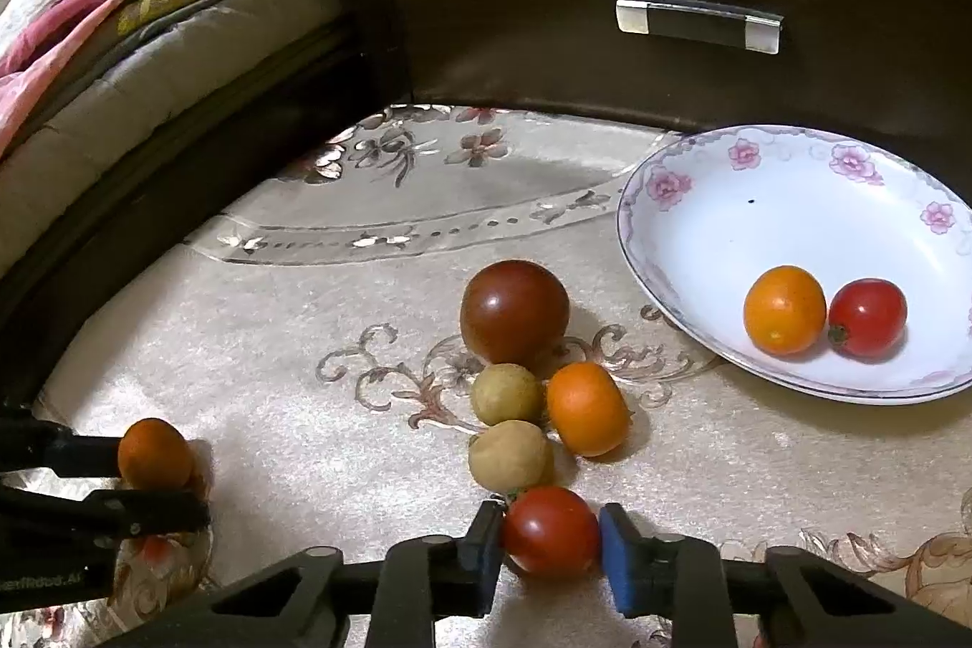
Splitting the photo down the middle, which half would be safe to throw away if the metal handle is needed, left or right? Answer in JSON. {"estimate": "left"}
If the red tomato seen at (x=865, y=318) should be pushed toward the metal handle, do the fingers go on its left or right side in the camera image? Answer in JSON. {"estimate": "right"}
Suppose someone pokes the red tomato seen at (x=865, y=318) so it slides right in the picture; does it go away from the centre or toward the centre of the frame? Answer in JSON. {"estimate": "away from the centre"}
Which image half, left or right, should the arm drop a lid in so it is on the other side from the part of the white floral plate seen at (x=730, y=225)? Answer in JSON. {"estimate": "left"}
